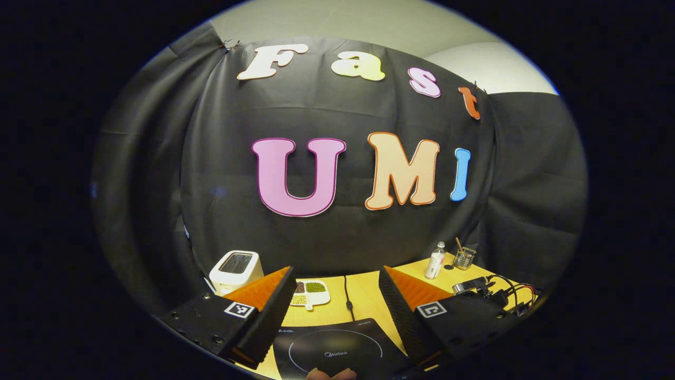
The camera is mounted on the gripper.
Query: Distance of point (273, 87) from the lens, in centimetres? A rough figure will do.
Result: roughly 46 cm
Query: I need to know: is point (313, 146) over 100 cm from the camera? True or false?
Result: false
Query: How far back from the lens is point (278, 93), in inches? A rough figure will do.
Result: roughly 18 in
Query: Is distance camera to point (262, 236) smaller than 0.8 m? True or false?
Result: true
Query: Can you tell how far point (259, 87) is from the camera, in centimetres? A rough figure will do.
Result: roughly 45 cm
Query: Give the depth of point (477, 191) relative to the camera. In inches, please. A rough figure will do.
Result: roughly 28 in
